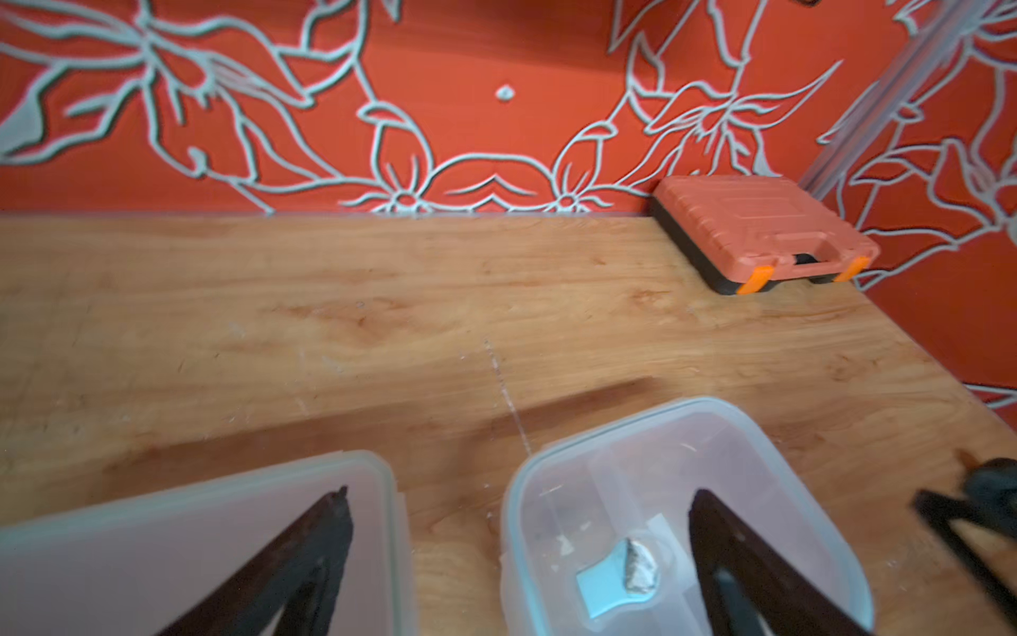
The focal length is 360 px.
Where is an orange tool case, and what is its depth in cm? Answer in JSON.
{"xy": [757, 235], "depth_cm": 45.8}
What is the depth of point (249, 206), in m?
0.420
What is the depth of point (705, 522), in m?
0.087
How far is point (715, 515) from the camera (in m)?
0.083
